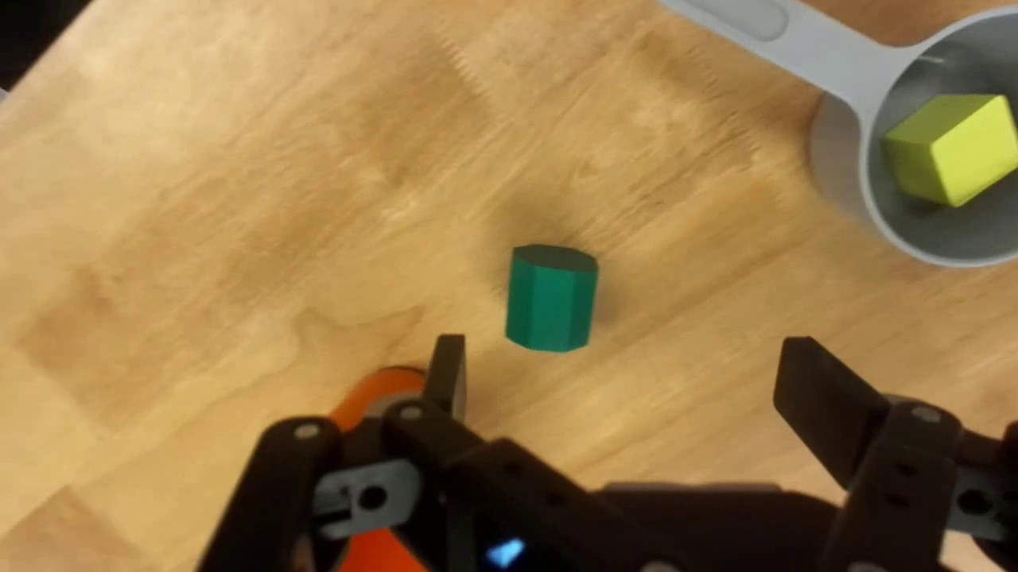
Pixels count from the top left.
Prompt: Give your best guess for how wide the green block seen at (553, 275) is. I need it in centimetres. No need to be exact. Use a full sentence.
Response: The green block seen at (553, 275) is approximately 4 centimeters in width.

